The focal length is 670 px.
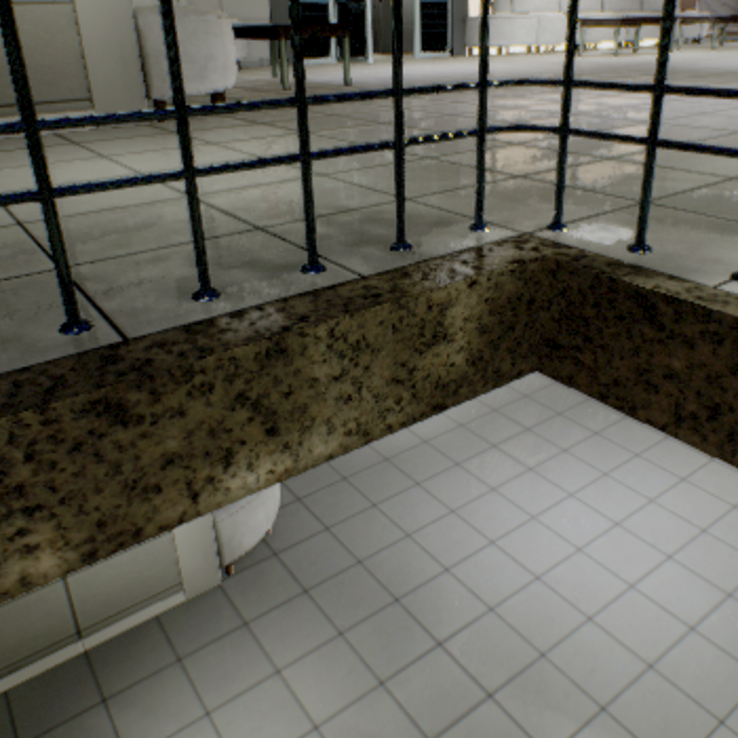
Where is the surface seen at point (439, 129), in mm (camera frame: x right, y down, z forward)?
(365, -1241, 3360)

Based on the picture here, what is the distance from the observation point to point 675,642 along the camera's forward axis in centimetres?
482

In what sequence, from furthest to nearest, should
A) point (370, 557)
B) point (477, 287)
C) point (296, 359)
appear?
point (370, 557)
point (477, 287)
point (296, 359)

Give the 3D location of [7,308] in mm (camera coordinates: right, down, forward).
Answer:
(-708, -125, 1348)

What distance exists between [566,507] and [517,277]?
5.04m

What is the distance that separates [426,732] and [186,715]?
1.52 m

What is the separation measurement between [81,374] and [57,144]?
2.66 m

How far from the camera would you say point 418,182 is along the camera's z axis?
2.26 metres

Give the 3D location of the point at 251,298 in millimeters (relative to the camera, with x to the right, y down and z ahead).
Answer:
(-232, -147, 1351)

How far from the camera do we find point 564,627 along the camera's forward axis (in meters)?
4.98

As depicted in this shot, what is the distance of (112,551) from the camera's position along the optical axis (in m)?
1.16

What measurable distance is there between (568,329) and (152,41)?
326 cm

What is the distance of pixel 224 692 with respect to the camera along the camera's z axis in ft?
15.3

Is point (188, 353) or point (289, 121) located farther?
point (289, 121)

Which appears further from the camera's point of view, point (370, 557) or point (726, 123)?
point (370, 557)

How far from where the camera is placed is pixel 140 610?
17.0ft

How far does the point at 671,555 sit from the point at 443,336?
4.96 metres

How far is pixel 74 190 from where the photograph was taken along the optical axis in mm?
1148

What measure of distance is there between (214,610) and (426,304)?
4.54 m

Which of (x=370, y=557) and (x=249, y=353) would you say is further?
(x=370, y=557)

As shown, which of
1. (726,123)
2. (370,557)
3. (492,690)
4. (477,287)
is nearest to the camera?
(477,287)

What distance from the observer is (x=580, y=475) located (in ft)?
21.3

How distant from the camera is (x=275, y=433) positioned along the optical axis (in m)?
1.27
